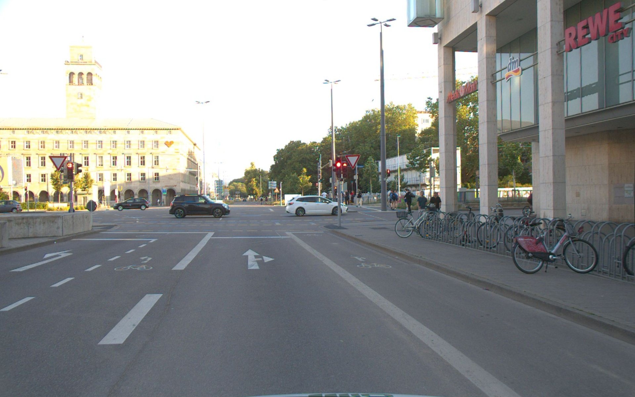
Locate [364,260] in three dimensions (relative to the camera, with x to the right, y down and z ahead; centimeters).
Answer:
(107, 157, 1351)

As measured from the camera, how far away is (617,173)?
25032 millimetres

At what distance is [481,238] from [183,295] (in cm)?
950

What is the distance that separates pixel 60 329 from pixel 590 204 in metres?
26.1

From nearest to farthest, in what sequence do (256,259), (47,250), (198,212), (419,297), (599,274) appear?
(419,297)
(599,274)
(256,259)
(47,250)
(198,212)

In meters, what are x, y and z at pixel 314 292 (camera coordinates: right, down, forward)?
(-0.13, 1.52, 8.78)

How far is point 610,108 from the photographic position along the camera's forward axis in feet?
68.5

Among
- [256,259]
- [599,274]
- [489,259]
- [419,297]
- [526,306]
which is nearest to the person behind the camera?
[526,306]

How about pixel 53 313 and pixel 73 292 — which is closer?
pixel 53 313

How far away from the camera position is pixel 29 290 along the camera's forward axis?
8948 mm

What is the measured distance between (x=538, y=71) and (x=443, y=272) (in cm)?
1156

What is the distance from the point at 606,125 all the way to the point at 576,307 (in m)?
19.1

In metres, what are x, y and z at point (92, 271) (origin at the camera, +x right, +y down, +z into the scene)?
(-4.88, 1.54, 11.32)

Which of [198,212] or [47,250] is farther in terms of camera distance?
[198,212]

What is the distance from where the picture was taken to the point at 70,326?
6352 mm

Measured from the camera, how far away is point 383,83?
43689 mm

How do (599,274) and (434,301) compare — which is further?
(599,274)

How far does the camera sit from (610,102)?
20853mm

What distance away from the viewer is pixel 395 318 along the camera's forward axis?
6903mm

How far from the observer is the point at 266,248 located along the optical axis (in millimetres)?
16910

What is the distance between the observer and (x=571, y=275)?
1022cm

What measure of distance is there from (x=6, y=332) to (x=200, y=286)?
11.6 feet

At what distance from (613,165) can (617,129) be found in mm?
1623
